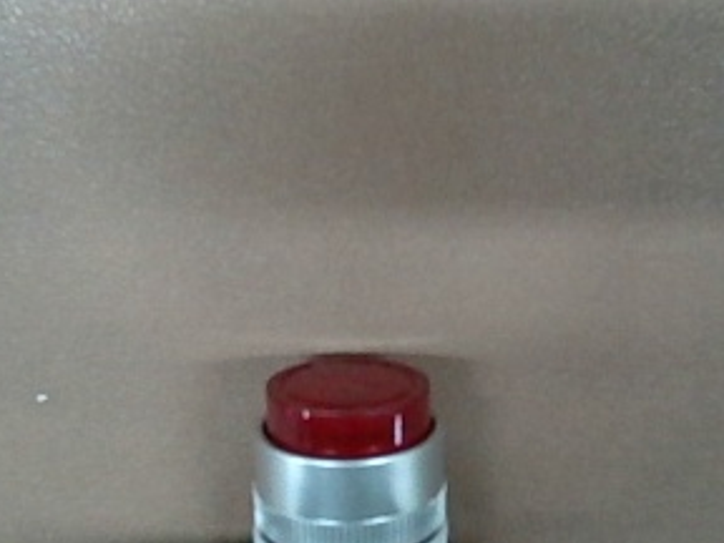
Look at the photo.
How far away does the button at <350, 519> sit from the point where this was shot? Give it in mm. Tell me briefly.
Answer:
Approximately 129 mm.
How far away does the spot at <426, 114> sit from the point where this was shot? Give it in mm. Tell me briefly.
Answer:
Approximately 141 mm.
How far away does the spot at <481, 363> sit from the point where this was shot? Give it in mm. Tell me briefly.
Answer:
Approximately 150 mm.
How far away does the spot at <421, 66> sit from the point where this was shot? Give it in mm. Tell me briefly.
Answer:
Approximately 140 mm.
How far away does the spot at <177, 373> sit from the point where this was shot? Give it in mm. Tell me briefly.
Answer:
Approximately 151 mm.
